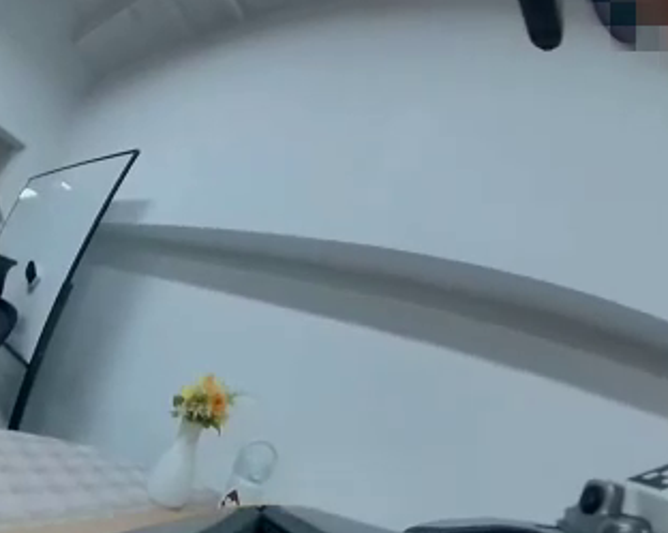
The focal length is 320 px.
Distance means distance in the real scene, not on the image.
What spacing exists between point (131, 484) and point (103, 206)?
948 mm

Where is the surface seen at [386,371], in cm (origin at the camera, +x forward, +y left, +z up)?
(79.3, -13.8, -25.6)

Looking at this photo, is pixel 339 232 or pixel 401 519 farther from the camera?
pixel 339 232

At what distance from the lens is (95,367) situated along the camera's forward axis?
40.37 inches

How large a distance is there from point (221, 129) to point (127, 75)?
1.631m

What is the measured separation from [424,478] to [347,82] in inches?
49.70

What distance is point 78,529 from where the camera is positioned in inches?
10.96

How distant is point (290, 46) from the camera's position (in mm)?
1443

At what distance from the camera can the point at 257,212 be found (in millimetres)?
964

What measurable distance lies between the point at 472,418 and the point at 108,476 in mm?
843

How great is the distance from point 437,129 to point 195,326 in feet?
3.159

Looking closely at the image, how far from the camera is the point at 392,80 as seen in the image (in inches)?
43.81

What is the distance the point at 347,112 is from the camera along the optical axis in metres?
1.084

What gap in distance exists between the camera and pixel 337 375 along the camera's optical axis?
0.814m

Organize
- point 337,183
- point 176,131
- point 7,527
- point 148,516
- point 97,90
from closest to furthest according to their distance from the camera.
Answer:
1. point 7,527
2. point 148,516
3. point 337,183
4. point 176,131
5. point 97,90

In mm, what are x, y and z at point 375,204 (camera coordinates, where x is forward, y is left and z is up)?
(870, -109, 161)

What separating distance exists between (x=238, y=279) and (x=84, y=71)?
2.744 meters

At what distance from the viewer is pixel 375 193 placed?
2.913ft

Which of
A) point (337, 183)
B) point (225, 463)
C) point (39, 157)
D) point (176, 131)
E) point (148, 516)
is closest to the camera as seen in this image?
point (148, 516)

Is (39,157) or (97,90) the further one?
(97,90)

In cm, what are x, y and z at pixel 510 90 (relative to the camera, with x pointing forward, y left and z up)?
(96.8, -55.7, 55.2)

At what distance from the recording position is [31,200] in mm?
1308

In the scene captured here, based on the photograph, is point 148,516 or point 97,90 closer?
point 148,516
